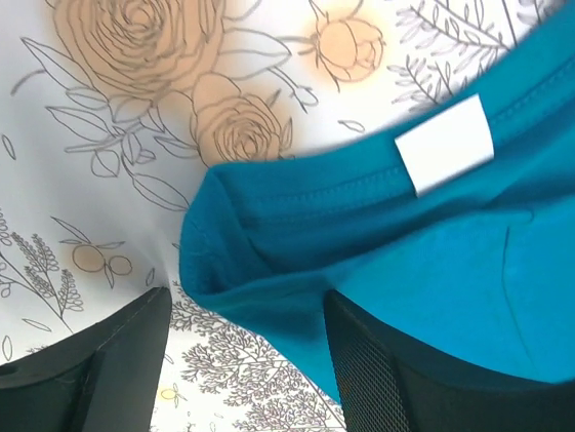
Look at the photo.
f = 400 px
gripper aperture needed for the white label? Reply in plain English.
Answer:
In reality, the white label is 3 cm wide.
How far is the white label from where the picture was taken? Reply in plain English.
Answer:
The estimated depth of the white label from the camera is 12 cm.
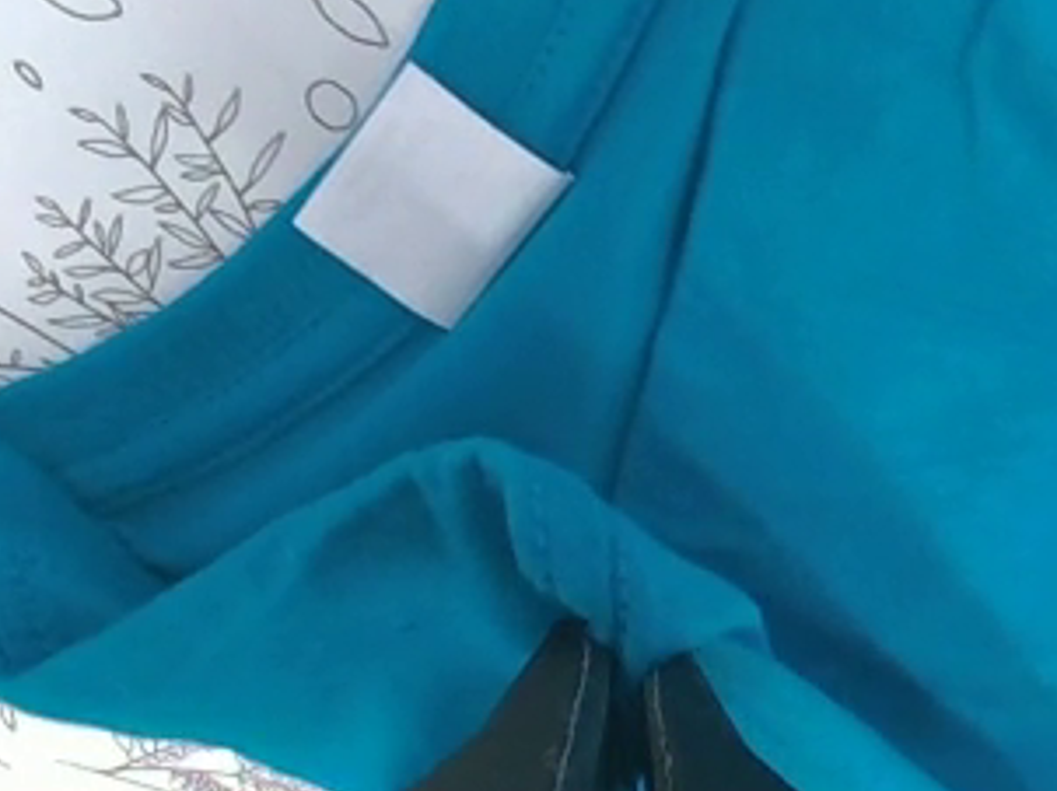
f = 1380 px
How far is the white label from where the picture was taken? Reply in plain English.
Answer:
The estimated depth of the white label from the camera is 16 cm.
